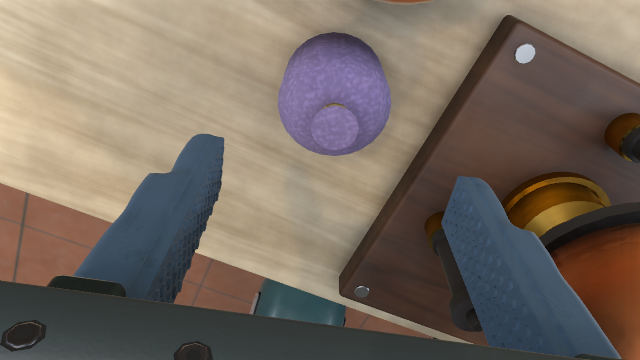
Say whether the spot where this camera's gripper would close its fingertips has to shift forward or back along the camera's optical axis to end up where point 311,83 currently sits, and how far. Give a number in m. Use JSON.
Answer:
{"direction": "forward", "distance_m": 0.046}

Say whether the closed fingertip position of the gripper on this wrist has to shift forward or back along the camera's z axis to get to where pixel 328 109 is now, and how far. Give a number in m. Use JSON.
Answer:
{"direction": "forward", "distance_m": 0.033}

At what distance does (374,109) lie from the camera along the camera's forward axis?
20.4 cm

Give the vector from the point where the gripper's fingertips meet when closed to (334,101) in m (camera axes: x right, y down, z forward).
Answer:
(0.000, -0.035, 0.045)

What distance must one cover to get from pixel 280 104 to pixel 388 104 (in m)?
0.051

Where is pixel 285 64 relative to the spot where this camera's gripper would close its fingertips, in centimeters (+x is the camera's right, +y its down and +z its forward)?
(-2.5, -6.3, 9.1)

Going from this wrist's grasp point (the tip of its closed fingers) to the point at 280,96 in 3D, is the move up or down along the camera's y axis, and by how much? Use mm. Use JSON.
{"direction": "up", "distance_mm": 40}

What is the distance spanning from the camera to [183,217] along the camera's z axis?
0.341 ft

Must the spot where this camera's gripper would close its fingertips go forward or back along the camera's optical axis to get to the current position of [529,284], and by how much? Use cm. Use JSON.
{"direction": "back", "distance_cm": 4.8}

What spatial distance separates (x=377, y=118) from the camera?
8.16 inches

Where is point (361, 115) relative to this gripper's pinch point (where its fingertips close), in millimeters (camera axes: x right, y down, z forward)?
(13, -30, 50)

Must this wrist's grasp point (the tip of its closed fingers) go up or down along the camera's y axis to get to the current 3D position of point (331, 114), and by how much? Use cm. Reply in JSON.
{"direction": "up", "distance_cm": 2.8}

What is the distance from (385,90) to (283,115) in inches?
1.93

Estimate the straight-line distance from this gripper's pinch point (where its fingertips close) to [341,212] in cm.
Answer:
13.9

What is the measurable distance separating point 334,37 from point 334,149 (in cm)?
6.1

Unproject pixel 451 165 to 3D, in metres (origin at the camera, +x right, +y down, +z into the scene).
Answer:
(0.073, -0.008, 0.249)

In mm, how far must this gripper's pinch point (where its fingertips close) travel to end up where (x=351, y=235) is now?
152

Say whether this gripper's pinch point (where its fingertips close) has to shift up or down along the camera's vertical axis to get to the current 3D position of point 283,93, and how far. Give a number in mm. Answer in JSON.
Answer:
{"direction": "up", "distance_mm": 41}

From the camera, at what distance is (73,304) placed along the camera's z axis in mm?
61

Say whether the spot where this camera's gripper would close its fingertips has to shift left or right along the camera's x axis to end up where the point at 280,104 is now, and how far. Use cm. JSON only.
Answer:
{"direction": "left", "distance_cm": 2.5}
